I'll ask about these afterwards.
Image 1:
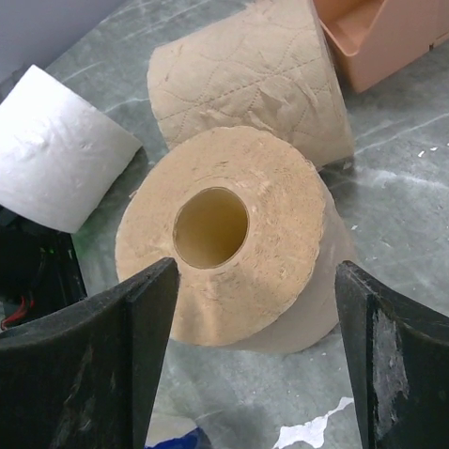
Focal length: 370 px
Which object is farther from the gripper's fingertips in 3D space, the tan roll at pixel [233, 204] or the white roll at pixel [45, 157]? The white roll.
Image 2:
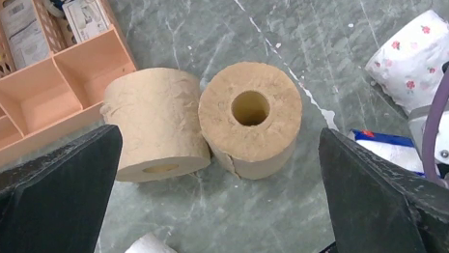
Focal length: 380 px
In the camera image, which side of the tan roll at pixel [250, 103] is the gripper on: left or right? Left.
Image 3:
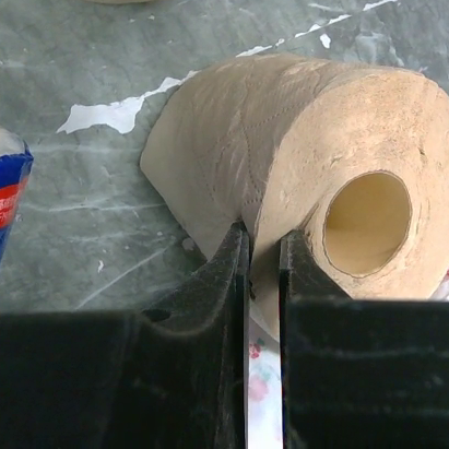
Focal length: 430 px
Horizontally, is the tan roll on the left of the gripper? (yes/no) No.
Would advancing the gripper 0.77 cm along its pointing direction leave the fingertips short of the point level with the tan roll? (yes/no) Yes.
